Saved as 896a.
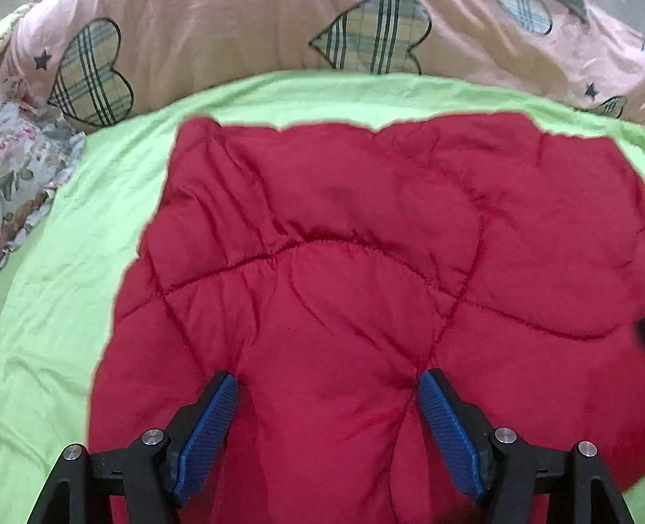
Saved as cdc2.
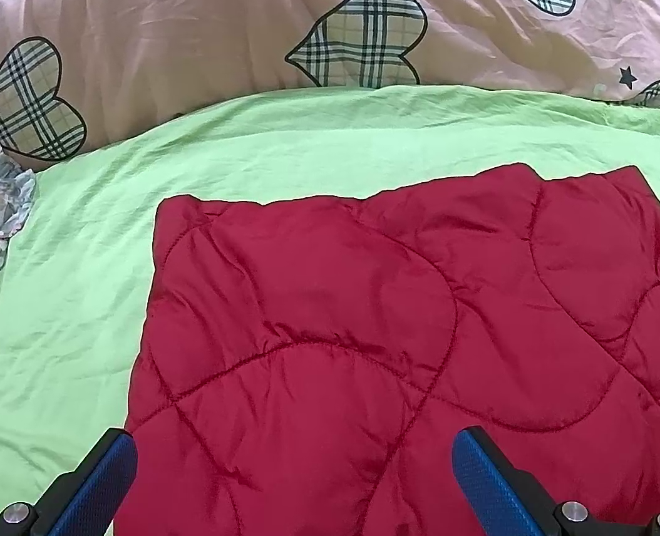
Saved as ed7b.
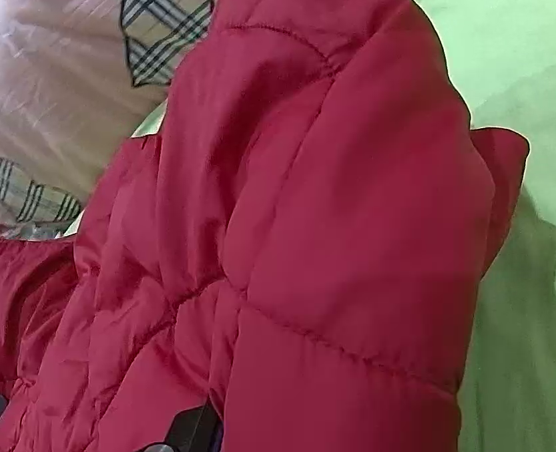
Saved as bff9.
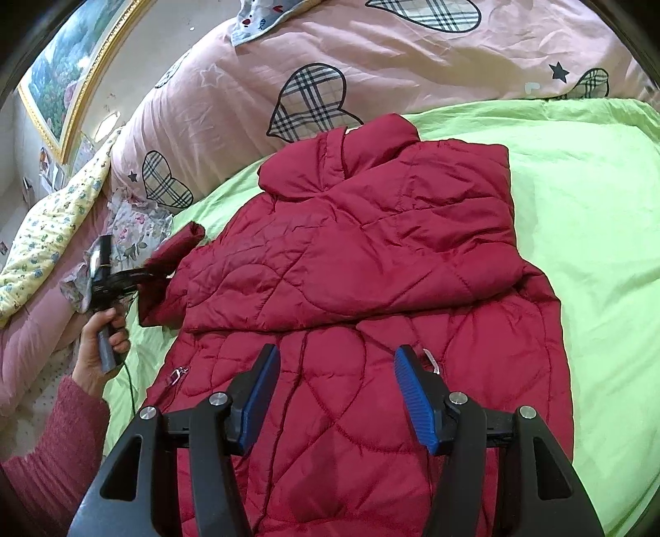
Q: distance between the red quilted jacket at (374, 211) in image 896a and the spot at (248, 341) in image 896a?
roughly 9.3 cm

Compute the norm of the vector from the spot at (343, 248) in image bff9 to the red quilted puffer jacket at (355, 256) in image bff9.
roughly 1.6 cm

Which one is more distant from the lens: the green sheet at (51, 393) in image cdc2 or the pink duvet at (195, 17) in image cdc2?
the pink duvet

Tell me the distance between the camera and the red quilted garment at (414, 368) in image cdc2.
roughly 22.2 cm

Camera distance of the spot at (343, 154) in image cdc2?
roughly 50.5 cm

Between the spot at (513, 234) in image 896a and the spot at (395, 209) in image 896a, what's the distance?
roughly 7.1 cm

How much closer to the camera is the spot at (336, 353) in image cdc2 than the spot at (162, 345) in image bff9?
13.8 cm

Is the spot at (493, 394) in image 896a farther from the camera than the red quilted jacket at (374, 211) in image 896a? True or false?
false

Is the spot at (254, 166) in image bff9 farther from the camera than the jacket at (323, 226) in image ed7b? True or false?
true

